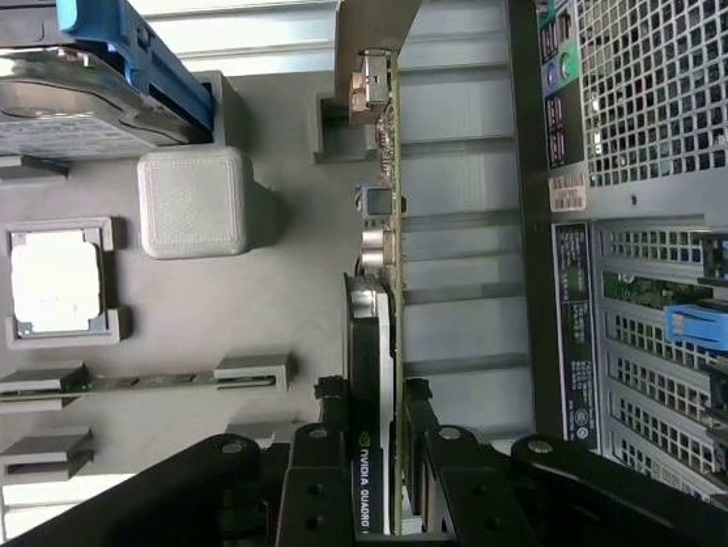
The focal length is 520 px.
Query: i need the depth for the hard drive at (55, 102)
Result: It's 152 millimeters away.
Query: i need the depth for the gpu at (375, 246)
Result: It's 159 millimeters away.
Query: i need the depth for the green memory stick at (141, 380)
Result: It's 266 millimeters away.
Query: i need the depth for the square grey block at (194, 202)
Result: It's 134 millimeters away.
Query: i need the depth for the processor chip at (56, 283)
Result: It's 255 millimeters away.
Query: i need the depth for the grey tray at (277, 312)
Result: It's 277 millimeters away.
